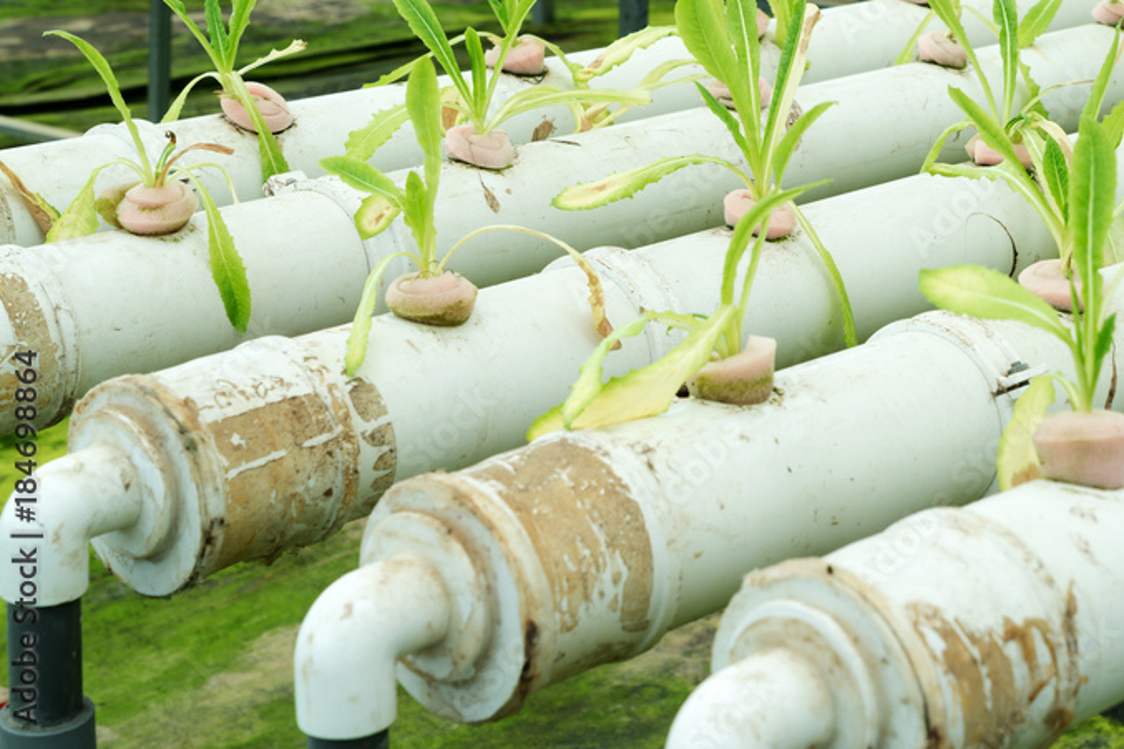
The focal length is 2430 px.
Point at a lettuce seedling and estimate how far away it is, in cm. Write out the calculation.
Position in the image: (1086, 289)
Edge pixels: (1000, 482), (1116, 110)
Apparent size = √((1116 − 1000)² + (482 − 110)²) = 390 px
Real size ≈ 21.5 cm
Depth = focal length × real size / apparent size = 2430 × 21.5 / 390 = 134.0 cm
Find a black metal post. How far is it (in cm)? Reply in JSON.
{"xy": [161, 19], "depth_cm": 340.3}
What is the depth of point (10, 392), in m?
1.442
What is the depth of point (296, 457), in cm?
134.2
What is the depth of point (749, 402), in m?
1.354
